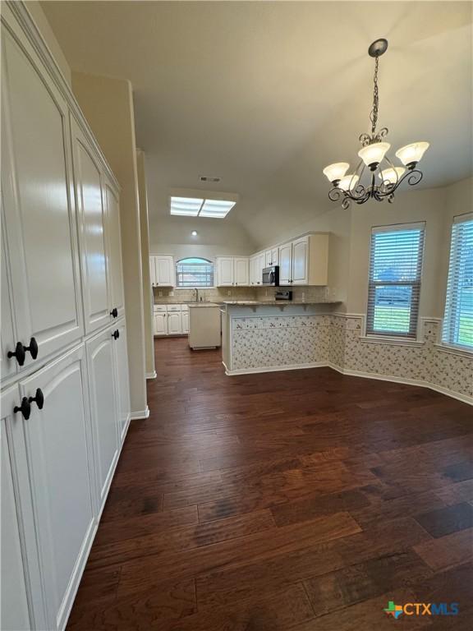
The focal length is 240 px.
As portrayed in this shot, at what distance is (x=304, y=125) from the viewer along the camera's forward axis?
2.49 m

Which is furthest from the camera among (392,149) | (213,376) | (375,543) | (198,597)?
(213,376)

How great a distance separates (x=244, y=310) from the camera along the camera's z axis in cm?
360

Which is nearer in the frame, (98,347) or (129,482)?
(98,347)

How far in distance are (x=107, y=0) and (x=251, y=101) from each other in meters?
1.18

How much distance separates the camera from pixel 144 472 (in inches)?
68.4

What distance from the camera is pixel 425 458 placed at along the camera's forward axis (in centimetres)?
189

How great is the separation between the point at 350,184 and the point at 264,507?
2492mm

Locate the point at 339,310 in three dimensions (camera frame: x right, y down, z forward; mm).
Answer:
(1628, -84, 3820)

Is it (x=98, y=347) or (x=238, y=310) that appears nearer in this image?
(x=98, y=347)

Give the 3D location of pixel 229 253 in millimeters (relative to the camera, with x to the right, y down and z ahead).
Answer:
(-203, -1807, 7047)

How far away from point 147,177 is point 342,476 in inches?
177

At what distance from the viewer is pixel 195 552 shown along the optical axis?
121cm

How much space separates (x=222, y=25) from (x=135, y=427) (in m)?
3.12

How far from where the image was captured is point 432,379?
3.20 metres

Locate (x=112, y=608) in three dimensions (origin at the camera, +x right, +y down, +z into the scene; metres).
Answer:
(-0.51, 1.20, 0.99)

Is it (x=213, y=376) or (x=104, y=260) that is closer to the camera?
(x=104, y=260)

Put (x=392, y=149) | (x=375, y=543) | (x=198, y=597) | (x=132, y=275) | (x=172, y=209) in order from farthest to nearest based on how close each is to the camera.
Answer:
(x=172, y=209) > (x=392, y=149) > (x=132, y=275) > (x=375, y=543) > (x=198, y=597)

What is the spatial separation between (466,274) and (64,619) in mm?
4173

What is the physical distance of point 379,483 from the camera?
164 centimetres

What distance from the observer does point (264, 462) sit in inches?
71.8

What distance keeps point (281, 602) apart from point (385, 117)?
3.53m

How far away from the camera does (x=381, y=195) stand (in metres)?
2.00
